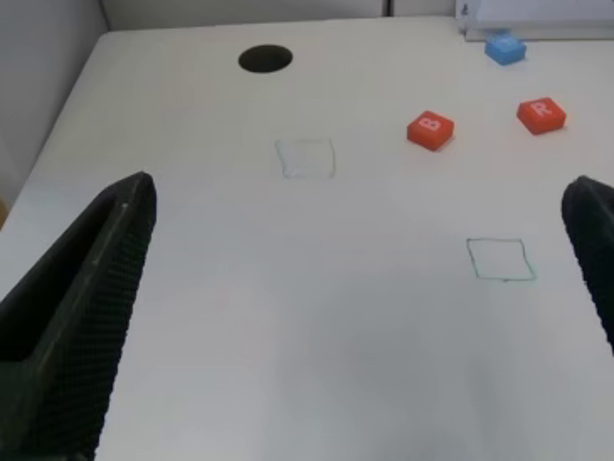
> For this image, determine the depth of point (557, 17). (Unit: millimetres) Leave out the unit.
578
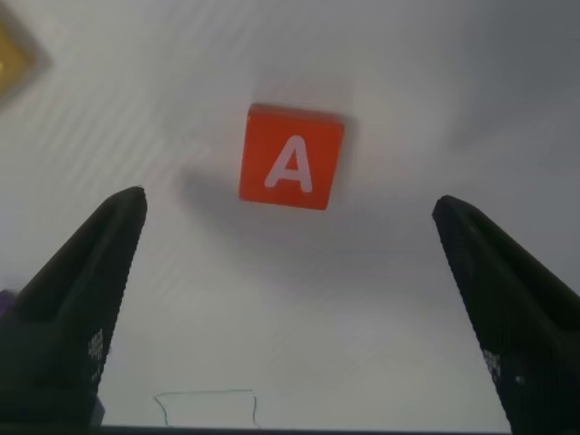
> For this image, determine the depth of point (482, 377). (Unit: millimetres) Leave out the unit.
193
